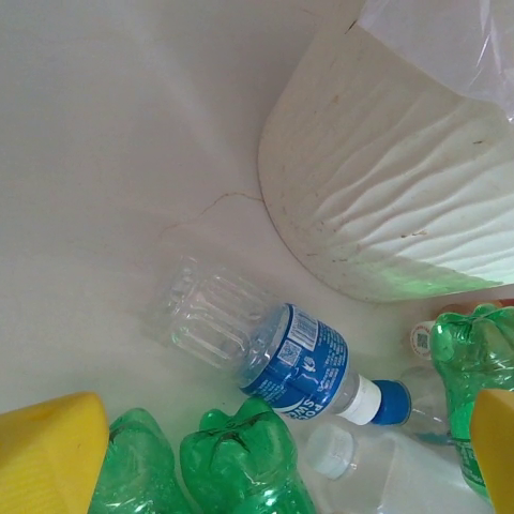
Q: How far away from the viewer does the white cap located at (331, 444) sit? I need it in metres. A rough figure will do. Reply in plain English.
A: From where the picture was taken, the white cap located at (331, 444) is about 0.27 m away.
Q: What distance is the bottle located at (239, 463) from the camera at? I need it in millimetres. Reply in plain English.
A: Looking through the camera, the bottle located at (239, 463) is about 221 mm away.
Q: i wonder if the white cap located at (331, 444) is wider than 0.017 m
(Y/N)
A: Y
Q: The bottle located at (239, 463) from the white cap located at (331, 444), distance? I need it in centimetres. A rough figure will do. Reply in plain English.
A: The distance from the bottle located at (239, 463) to the white cap located at (331, 444) is 7 cm.
